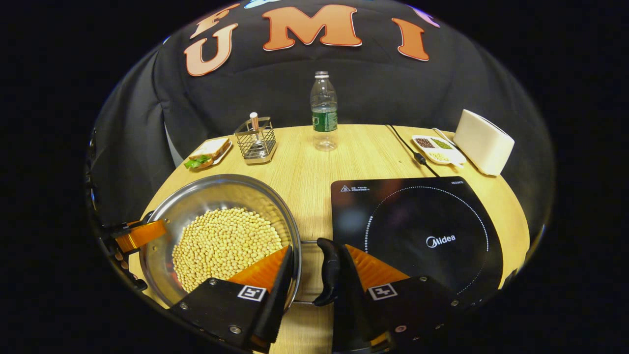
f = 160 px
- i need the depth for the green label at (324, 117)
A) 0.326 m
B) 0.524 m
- A)
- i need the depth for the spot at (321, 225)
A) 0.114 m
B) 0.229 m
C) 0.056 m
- B)
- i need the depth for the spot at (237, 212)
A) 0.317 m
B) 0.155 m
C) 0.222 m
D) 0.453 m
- C)
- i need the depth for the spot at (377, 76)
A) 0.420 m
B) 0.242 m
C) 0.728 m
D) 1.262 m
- A)
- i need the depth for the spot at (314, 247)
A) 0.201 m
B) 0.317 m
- A)
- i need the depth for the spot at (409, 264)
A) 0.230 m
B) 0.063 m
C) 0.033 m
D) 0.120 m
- D)
